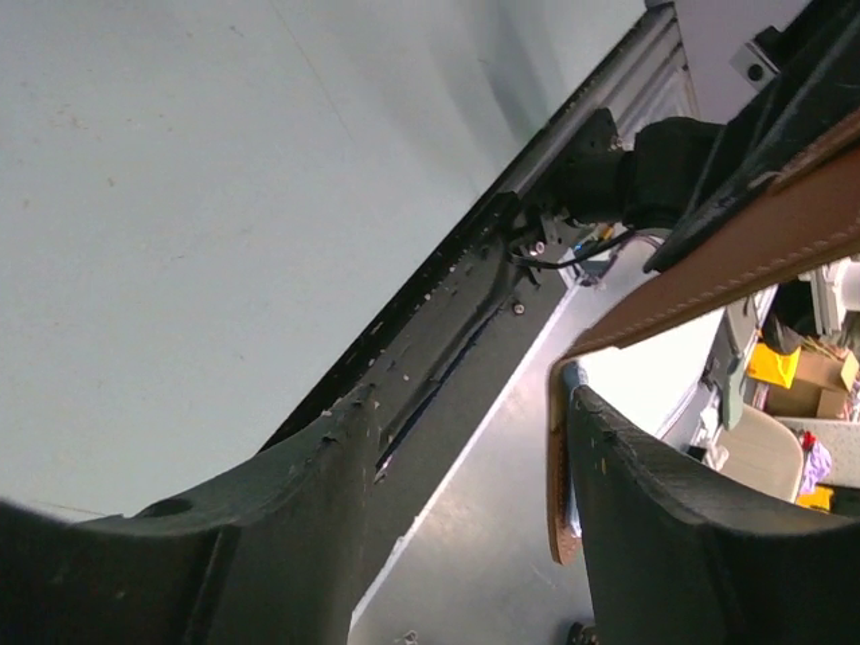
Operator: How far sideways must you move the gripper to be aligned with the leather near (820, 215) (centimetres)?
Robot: Right: 6.4 cm.
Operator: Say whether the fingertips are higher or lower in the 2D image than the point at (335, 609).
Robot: Higher.
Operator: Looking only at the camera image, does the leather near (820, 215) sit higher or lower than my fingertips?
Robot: Higher.
